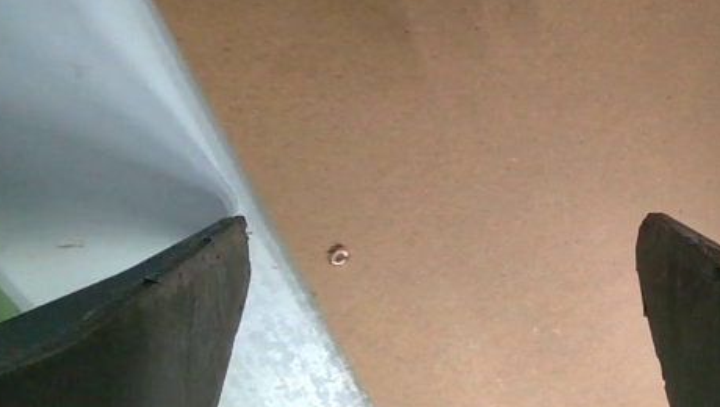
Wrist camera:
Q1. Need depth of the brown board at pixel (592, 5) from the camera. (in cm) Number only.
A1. 15.8

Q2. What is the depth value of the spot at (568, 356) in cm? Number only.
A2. 21.7

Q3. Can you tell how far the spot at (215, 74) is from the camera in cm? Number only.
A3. 13.5

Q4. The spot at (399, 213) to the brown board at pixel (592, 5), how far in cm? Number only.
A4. 7.0

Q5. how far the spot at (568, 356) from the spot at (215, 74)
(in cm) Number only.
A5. 14.7

